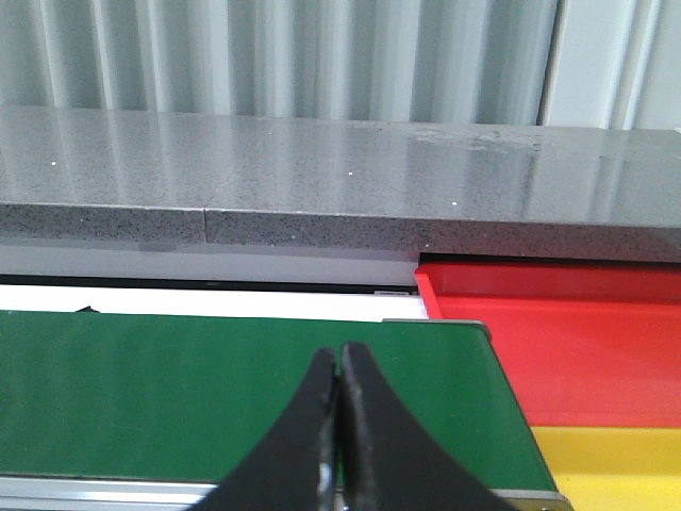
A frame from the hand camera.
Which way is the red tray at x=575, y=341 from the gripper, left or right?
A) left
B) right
B) right
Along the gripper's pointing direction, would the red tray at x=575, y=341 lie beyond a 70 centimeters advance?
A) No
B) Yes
A) No
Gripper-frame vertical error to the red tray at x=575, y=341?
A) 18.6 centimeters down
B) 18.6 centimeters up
A) 18.6 centimeters down
